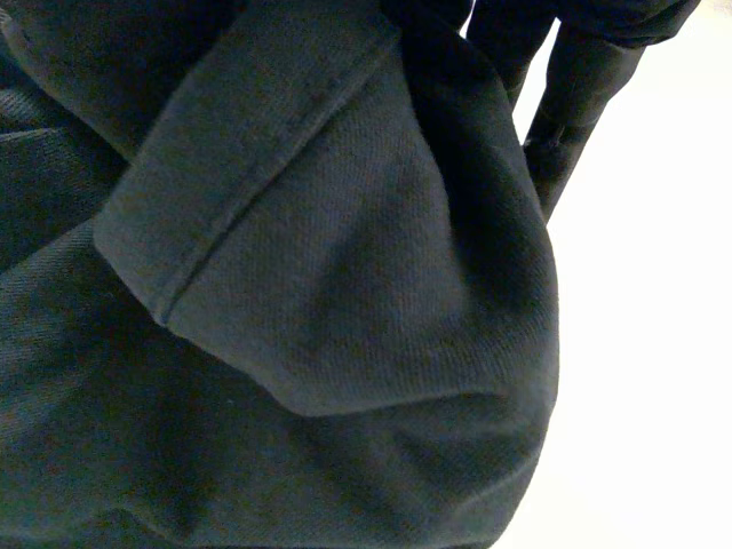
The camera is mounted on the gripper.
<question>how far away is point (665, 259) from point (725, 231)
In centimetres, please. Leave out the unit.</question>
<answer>9.1</answer>
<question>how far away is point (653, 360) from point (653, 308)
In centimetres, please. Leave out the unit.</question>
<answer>6.0</answer>
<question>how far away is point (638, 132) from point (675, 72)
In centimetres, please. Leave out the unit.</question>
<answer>15.6</answer>
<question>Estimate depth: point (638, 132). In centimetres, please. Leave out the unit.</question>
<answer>58.9</answer>
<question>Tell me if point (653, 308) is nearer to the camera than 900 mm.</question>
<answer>yes</answer>
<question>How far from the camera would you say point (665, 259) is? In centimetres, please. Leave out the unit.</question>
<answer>50.2</answer>
